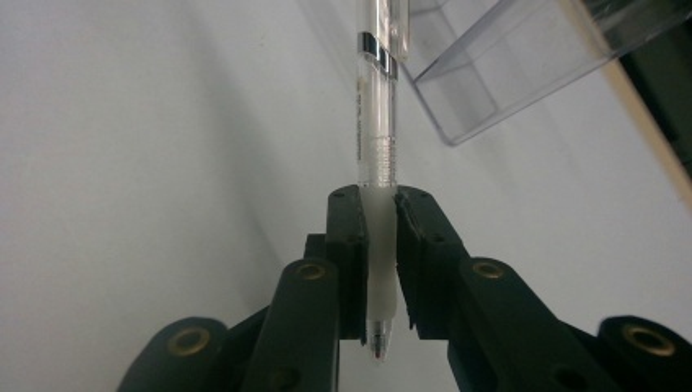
Depth of the spot at pixel (537,226) from the viewer? Answer: 20.5 centimeters.
Which is farther out, the spot at pixel (452,319) or the spot at pixel (426,106)? Answer: The spot at pixel (426,106).
What is the distance between the camera and the spot at pixel (286,182)? Answer: 15.4 centimeters.
Not the pixel distance, the real one: how far is the spot at pixel (537,226) from the spot at pixel (286,182)? Answer: 14.8 centimeters.
For this image, determine the depth of the spot at pixel (487,286). Answer: 6.1 centimeters.
How far away does the spot at pixel (299,98) sit from the point where this was shot? Answer: 16.9 centimeters.
